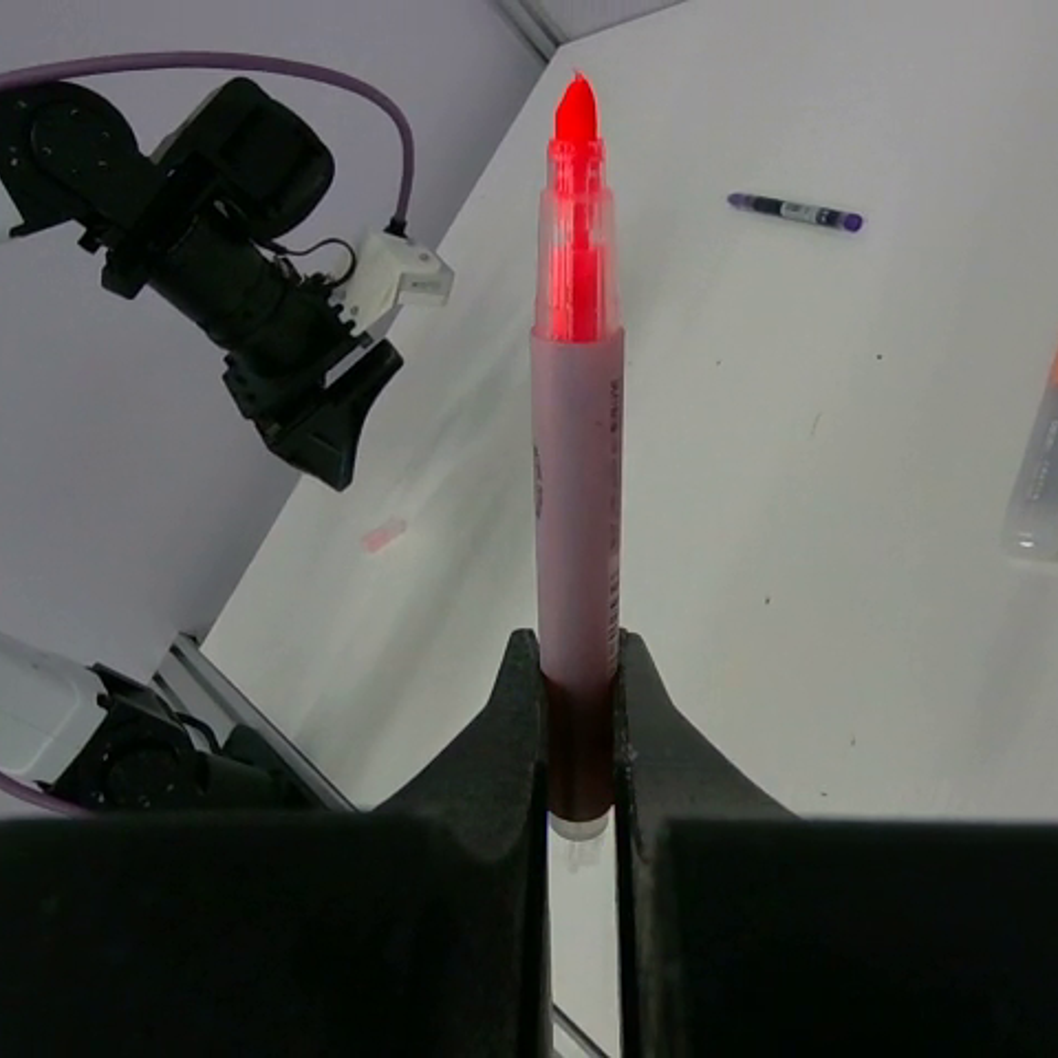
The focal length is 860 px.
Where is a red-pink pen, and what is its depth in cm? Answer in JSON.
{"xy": [580, 353], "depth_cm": 9.6}
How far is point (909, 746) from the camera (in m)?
0.334
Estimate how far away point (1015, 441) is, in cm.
36.4
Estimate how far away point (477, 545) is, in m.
0.578
